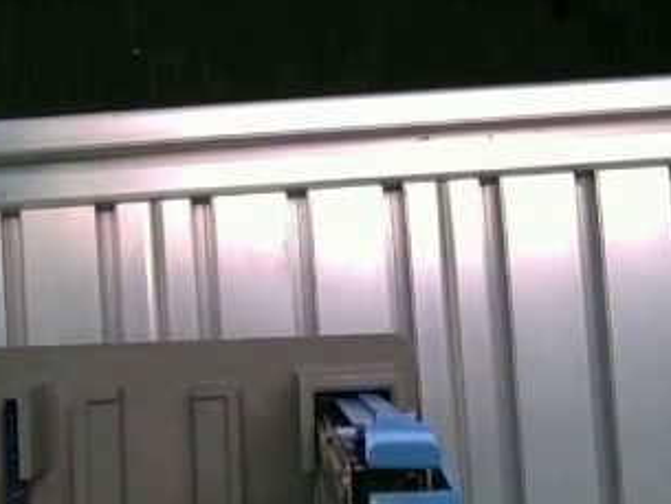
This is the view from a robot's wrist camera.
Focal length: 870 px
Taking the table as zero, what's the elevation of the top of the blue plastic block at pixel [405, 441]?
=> Around 16.2 cm
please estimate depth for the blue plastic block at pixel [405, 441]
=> Around 19.5 cm
